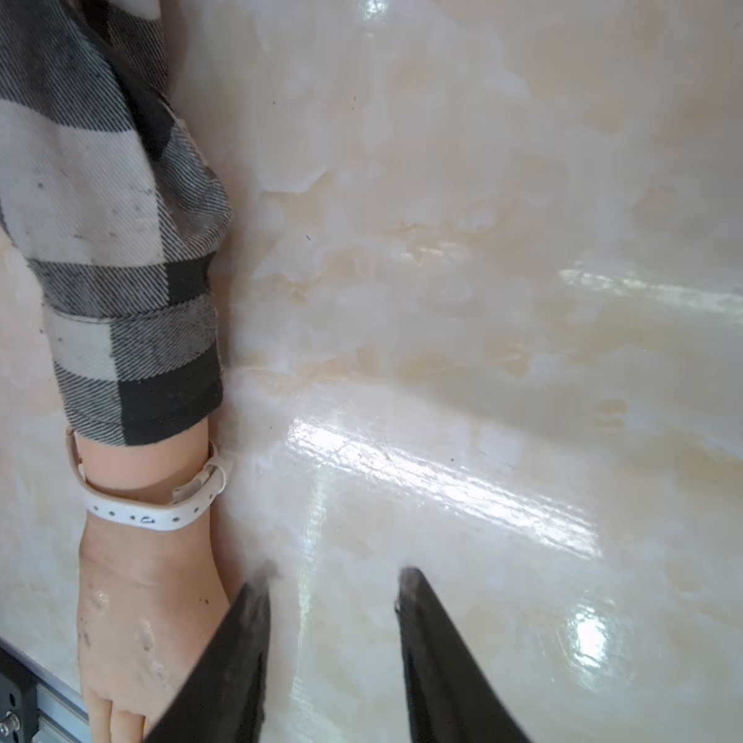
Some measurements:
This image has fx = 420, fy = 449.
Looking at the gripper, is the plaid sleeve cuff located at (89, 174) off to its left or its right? Left.
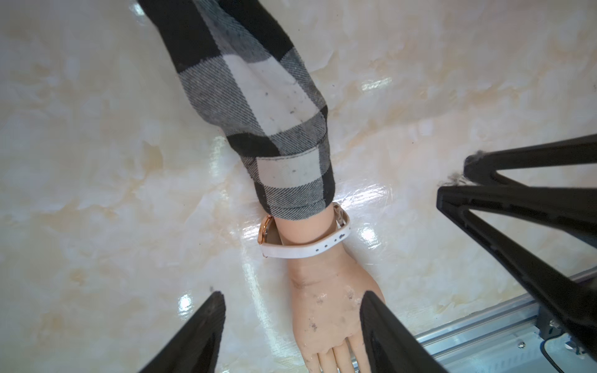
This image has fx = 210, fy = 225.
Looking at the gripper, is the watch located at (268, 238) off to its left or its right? Left.
